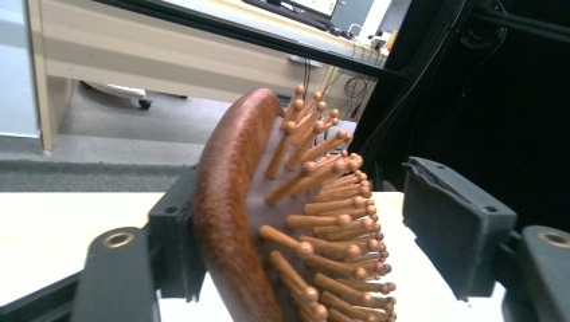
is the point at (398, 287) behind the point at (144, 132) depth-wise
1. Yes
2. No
2
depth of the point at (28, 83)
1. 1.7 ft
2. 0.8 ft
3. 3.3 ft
3
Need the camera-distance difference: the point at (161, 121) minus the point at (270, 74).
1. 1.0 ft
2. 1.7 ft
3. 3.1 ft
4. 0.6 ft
1
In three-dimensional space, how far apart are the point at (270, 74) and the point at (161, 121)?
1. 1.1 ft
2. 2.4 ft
2
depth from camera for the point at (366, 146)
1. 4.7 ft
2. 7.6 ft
1
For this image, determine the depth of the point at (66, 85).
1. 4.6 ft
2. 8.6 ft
1
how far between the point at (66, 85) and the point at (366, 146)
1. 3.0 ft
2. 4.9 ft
2
